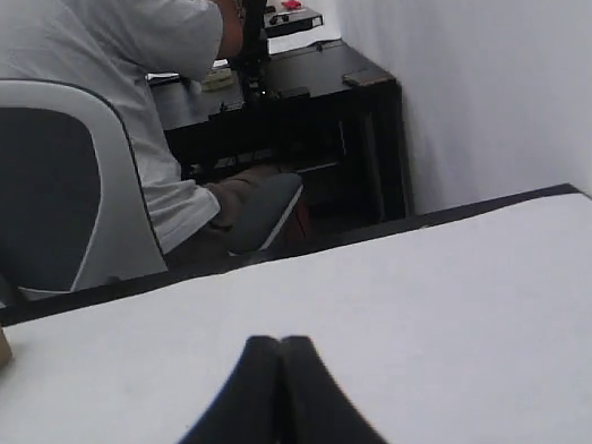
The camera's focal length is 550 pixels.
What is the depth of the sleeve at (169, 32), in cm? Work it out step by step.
Physical span ~ 23.1 cm
Opposite edges: (101, 8), (217, 50)
Span in pixels = sqrt((217 - 101)**2 + (50 - 8)**2) = 123 px
Distance from the camera = focal length * physical span / span in pixels = 550 * 23.1 / 123 = 103.3 cm
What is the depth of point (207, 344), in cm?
48.6
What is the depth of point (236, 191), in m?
1.091
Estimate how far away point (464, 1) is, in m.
0.816
